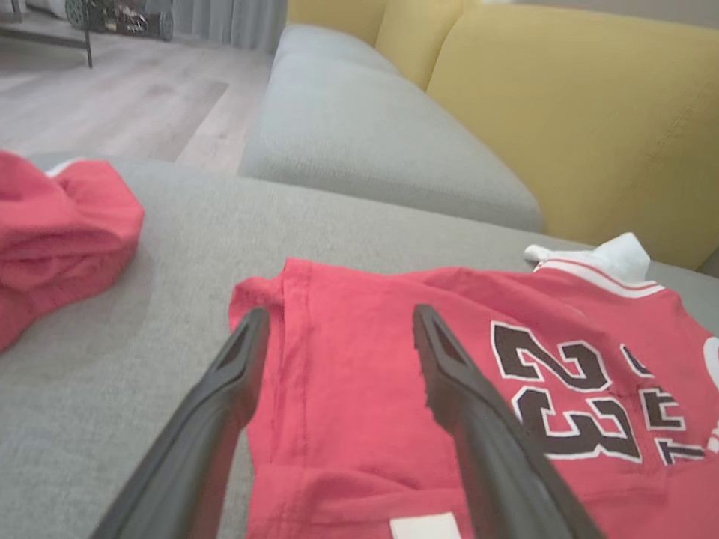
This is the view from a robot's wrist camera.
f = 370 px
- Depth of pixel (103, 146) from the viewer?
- approx. 1133 millimeters
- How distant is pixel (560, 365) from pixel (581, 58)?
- approx. 768 millimeters
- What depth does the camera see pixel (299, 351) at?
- approx. 200 millimeters
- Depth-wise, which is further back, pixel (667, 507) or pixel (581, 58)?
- pixel (581, 58)
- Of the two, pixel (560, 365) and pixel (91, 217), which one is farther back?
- pixel (560, 365)
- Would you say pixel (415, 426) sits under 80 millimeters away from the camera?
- no
